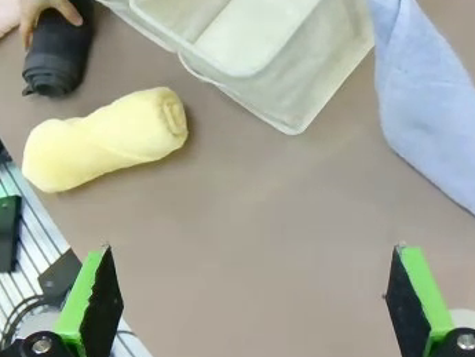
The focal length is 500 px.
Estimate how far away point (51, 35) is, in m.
0.71
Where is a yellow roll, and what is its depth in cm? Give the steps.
Pixel: (103, 138)
Endpoints: (93, 110), (113, 171)
Size in the image = sqrt((113 - 93)^2 + (171 - 110)^2) = 64 px
True size: about 8.0 cm
Distance from the camera = focal length * true size / size in the image = 500 * 8.0 / 64 = 62.5 cm
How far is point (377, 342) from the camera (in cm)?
44.3
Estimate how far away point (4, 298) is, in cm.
82.7
